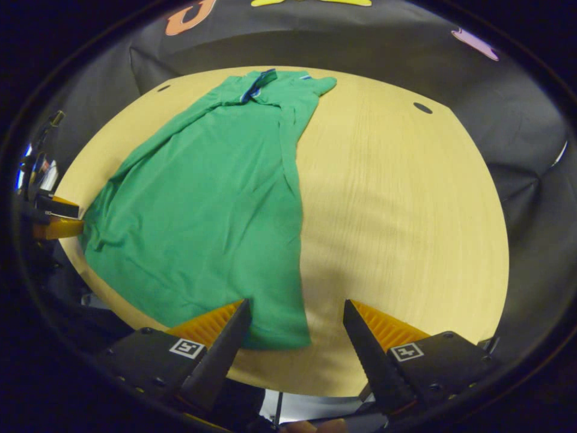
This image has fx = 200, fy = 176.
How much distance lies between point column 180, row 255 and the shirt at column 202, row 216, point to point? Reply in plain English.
Straight line: 4.8 centimetres.
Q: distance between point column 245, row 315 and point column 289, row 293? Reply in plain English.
Somewhere around 4.1 centimetres.
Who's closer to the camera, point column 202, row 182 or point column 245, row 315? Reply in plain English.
It's point column 245, row 315.
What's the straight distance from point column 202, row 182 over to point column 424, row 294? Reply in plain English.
That's roughly 26.9 centimetres.
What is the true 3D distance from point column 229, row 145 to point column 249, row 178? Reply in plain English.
Looks like 7.0 centimetres.
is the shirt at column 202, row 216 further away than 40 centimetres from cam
No.
